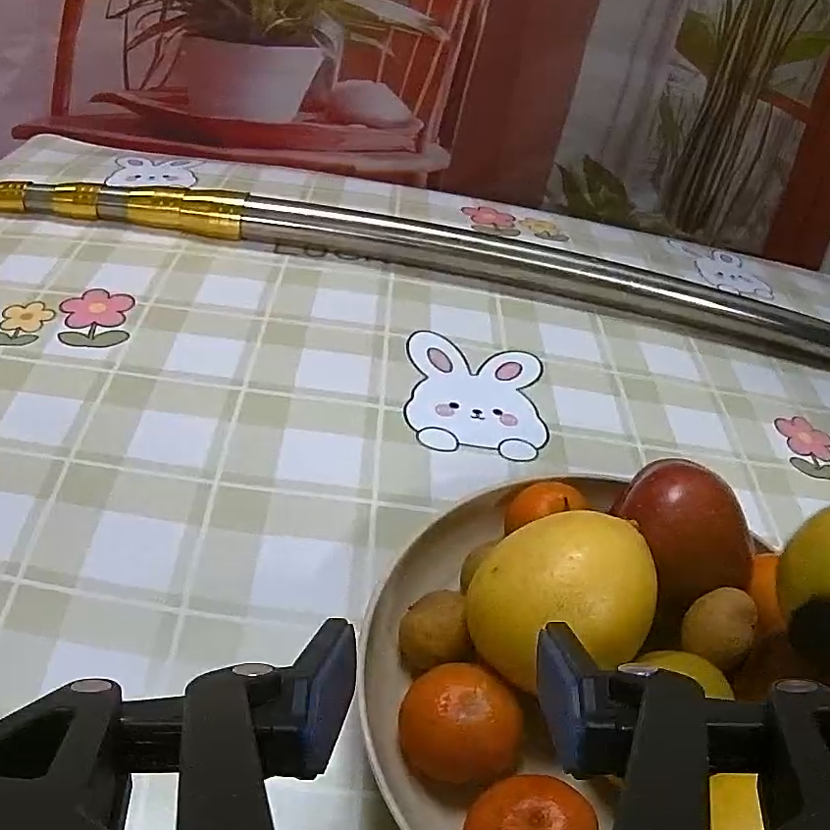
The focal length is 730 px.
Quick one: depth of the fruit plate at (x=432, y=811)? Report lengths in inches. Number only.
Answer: 8.0
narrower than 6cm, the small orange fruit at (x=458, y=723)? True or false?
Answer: True.
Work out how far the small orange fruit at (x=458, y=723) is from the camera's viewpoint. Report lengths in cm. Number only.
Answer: 20.3
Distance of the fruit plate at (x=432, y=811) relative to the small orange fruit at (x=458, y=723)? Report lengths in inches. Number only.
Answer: 1.2
